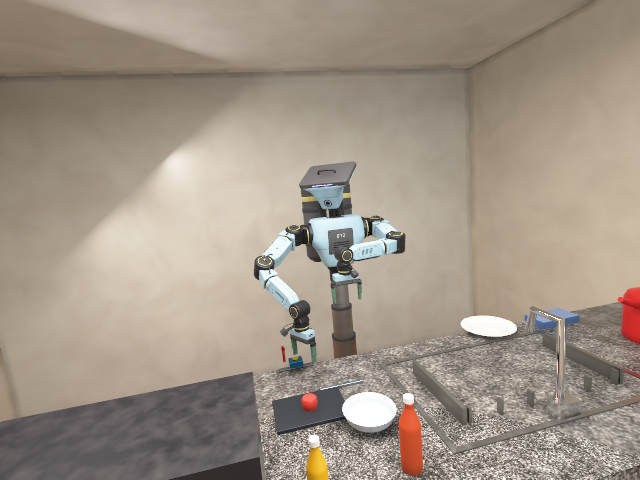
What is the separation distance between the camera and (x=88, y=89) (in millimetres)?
2684

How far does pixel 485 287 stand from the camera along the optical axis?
351.5cm

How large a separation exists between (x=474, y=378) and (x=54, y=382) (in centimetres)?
327.5

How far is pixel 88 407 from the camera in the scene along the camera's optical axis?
85.5cm

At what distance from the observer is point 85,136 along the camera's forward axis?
2720 mm

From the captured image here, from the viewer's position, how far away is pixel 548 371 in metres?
1.372

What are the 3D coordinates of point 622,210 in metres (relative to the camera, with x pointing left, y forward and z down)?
(-1.885, 2.167, -0.184)

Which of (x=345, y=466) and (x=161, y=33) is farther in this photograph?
(x=161, y=33)

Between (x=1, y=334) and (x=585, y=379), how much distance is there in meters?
3.807

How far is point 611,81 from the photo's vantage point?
7.017 ft

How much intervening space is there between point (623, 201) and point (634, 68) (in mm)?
769

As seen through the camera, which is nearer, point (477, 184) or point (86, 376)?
point (86, 376)

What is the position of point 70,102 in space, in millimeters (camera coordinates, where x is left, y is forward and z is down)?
(1914, 2668, -1055)

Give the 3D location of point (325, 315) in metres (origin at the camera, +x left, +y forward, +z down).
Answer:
(-0.053, 3.373, 0.732)

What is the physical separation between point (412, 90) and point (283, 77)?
1.218m

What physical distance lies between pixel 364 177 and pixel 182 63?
176.0 cm

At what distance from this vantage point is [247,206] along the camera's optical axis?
3.070 metres

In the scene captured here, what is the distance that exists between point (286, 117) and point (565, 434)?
2.796m

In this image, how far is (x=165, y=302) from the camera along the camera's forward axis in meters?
3.019

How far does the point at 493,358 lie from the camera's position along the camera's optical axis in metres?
1.502

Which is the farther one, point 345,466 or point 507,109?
point 507,109

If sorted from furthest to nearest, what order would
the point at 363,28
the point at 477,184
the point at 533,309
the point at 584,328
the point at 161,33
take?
the point at 477,184
the point at 363,28
the point at 161,33
the point at 584,328
the point at 533,309

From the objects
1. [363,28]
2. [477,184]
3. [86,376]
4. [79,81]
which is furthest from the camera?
[477,184]
